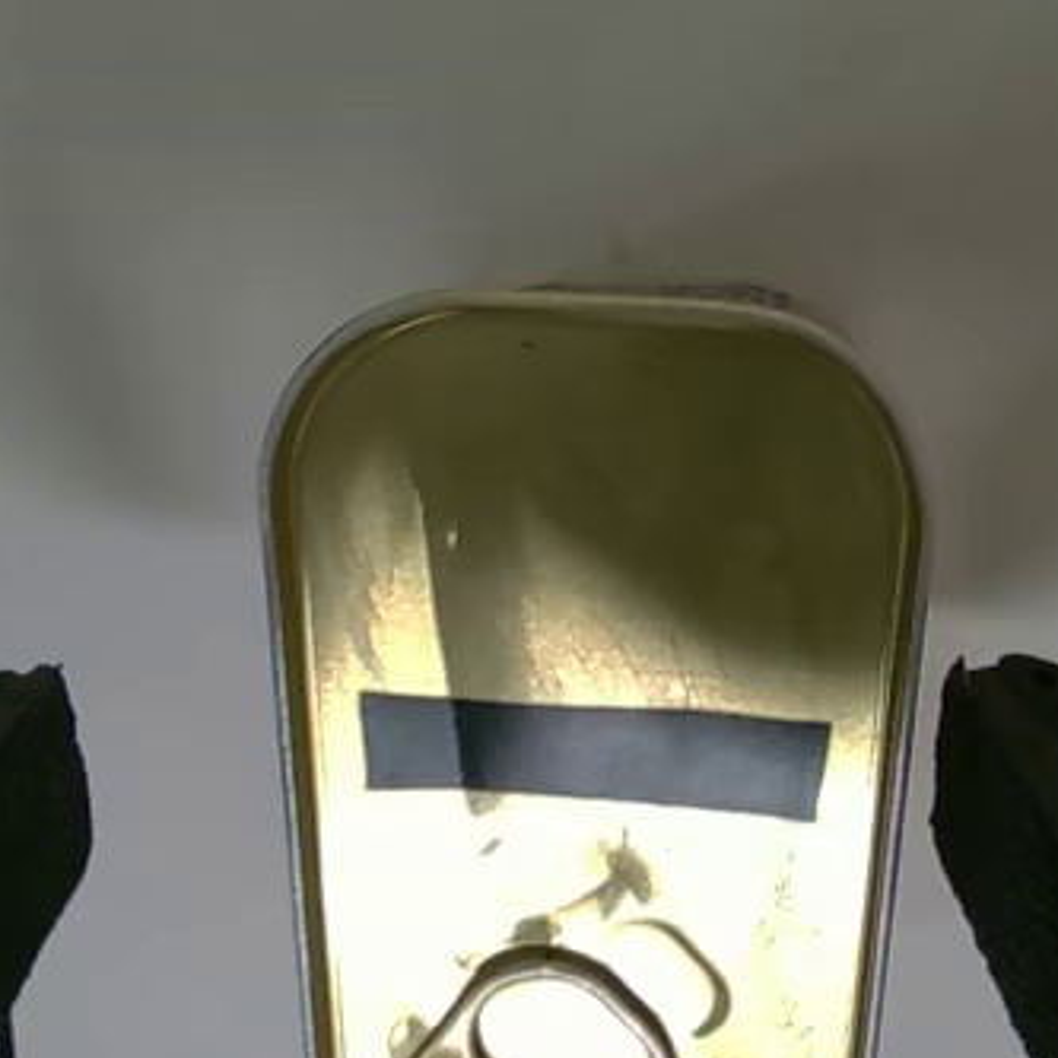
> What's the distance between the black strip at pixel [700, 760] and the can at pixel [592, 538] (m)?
around 0.023m
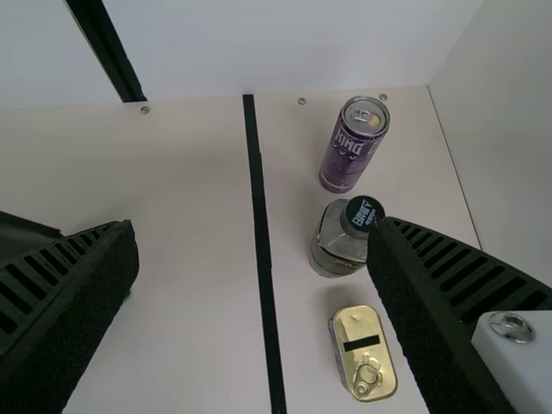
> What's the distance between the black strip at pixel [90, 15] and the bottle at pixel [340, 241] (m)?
around 0.397m
